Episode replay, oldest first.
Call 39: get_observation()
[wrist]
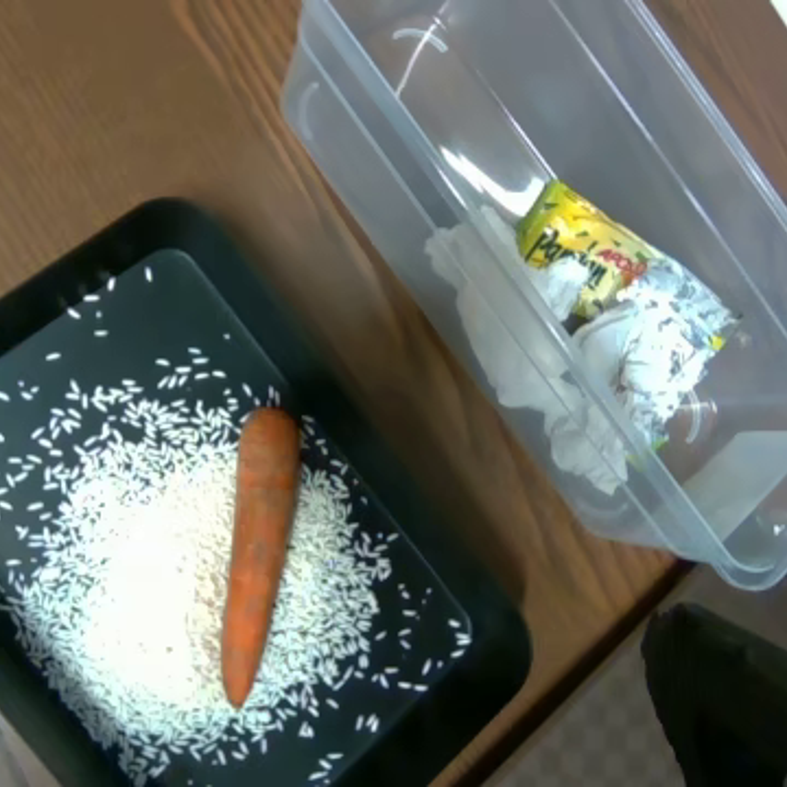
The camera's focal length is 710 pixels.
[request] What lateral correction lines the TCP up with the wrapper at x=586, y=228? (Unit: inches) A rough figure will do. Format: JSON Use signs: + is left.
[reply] {"left_in": -6}
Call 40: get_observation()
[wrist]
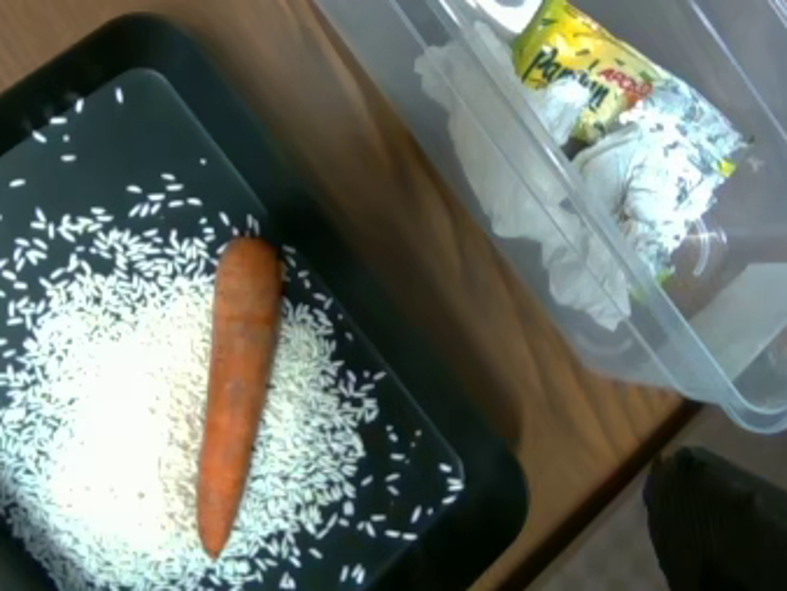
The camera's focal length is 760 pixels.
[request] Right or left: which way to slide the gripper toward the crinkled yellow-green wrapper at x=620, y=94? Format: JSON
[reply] {"result": "right"}
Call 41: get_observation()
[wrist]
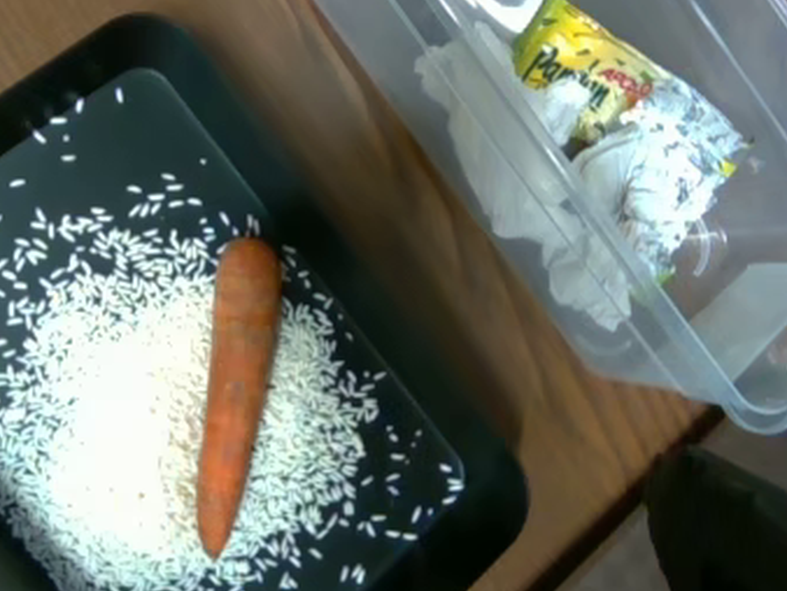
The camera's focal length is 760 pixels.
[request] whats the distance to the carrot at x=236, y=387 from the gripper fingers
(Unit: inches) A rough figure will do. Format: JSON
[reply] {"result_in": 9}
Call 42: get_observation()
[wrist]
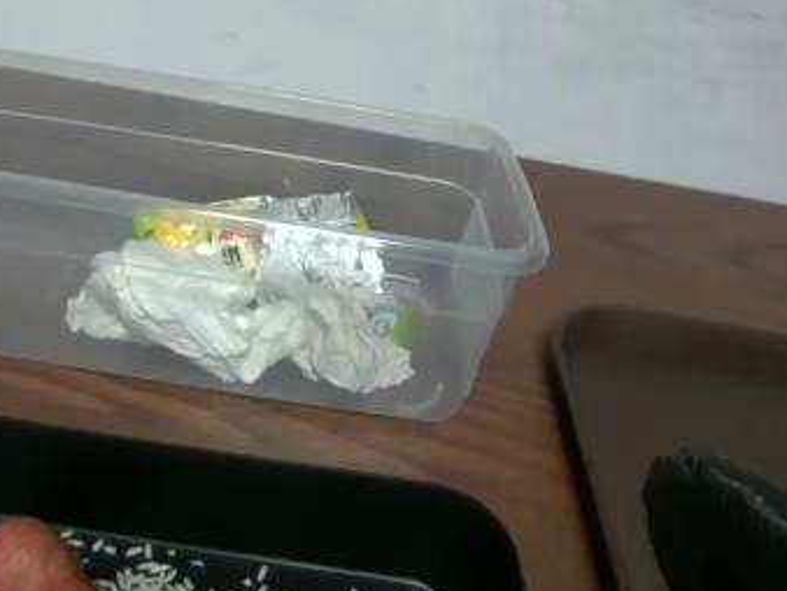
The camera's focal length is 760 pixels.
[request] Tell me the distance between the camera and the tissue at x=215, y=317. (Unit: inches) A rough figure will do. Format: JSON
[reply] {"result_in": 12}
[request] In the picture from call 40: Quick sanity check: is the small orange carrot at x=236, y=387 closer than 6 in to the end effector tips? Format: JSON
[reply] {"result": false}
